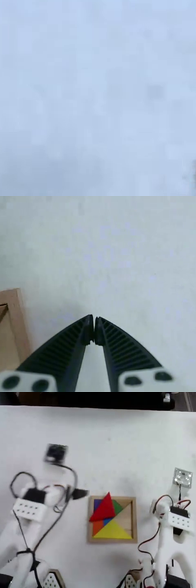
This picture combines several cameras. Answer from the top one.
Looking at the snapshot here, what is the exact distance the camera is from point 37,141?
194 millimetres

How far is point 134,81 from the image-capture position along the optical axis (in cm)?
20.3

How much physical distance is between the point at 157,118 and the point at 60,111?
4.5 centimetres

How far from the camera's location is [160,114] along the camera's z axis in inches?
7.88

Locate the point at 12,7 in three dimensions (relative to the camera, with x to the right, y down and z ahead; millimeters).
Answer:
(-41, -44, 209)

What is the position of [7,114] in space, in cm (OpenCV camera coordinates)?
(-4.2, 0.8, 19.7)

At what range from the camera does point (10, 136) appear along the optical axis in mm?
194

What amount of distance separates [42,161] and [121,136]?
3.8 cm

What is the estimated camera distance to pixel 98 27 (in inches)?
8.22

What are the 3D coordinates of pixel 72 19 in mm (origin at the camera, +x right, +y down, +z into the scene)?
(-12, -37, 209)

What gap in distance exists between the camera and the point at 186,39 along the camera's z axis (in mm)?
209

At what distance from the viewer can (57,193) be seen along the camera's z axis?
18.9cm

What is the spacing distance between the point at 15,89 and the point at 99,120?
4.2 centimetres

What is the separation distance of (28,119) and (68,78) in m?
0.027

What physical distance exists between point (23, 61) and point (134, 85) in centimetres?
5.4

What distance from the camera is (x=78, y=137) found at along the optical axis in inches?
7.70

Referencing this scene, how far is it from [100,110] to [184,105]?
39mm

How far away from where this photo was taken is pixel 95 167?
0.633ft
